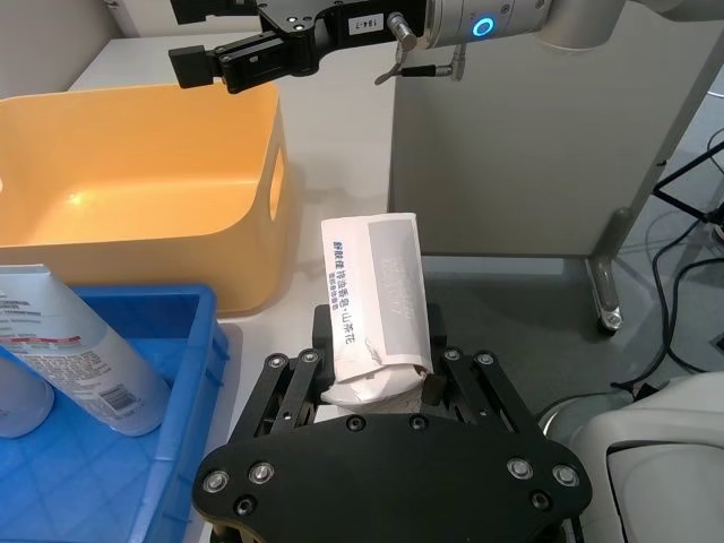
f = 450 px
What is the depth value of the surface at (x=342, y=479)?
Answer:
10.3 cm.
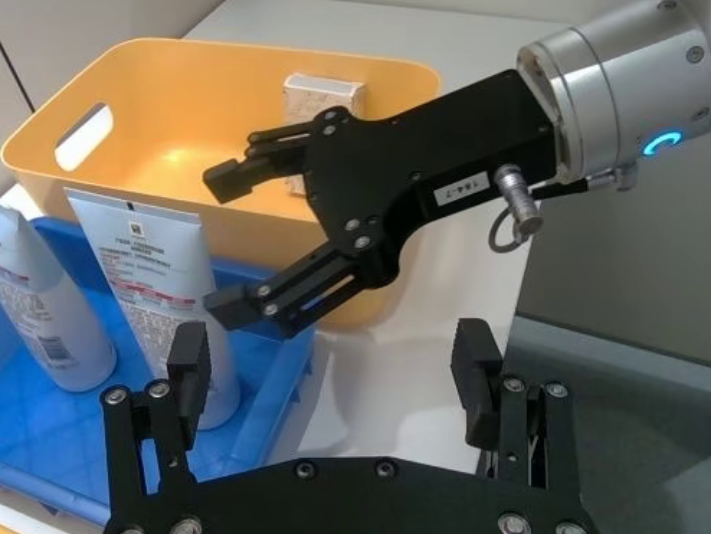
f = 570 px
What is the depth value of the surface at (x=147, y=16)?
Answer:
71.1 cm.
